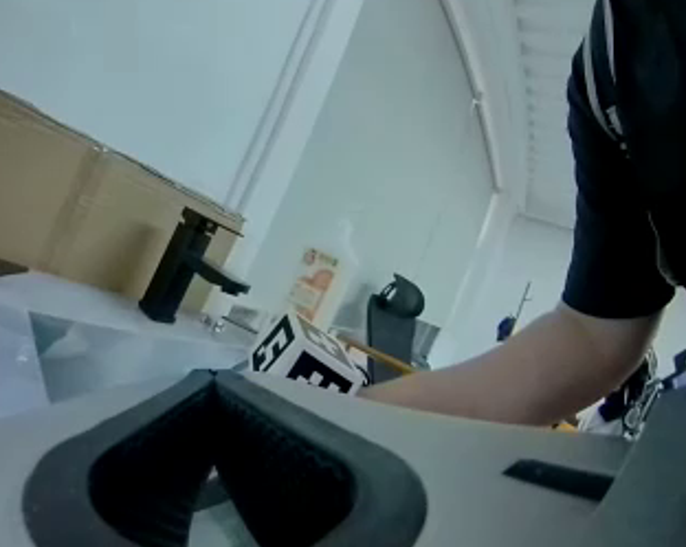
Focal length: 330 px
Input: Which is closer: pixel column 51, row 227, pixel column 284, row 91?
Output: pixel column 51, row 227
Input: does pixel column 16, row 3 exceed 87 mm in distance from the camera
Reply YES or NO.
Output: YES
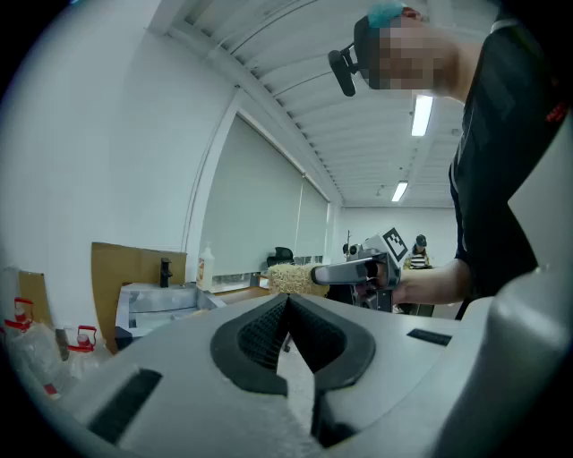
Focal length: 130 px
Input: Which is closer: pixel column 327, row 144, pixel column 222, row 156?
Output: pixel column 222, row 156
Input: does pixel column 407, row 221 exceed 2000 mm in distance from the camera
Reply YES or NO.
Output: YES
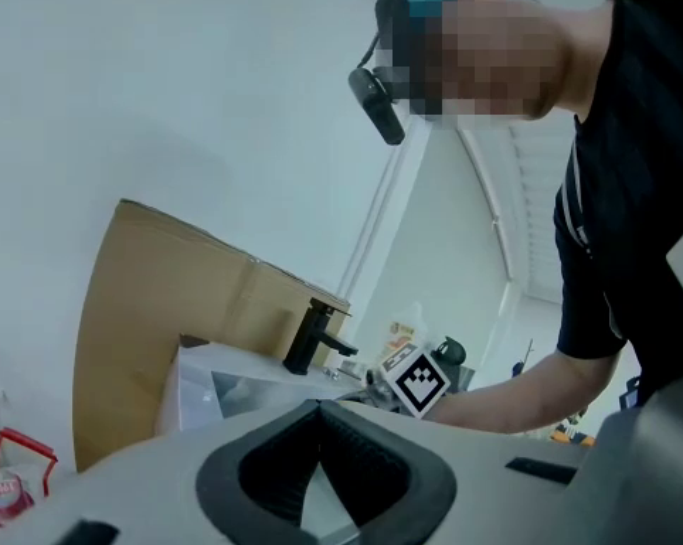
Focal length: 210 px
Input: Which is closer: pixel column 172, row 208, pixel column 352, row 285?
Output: pixel column 172, row 208
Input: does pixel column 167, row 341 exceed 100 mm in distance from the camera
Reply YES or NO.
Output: YES
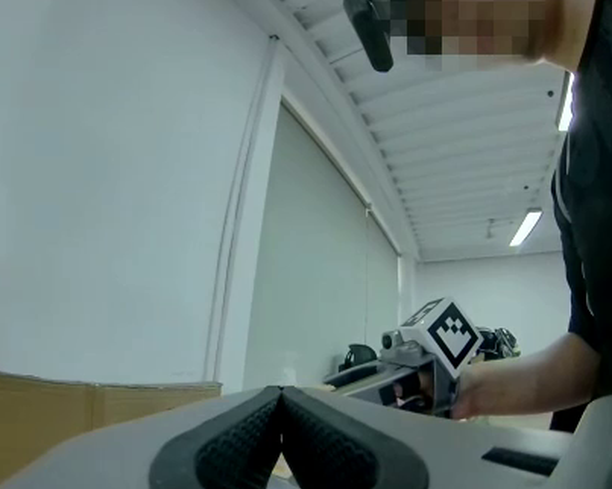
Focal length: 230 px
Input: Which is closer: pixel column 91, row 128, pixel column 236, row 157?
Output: pixel column 91, row 128
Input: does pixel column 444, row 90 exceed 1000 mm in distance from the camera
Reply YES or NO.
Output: YES
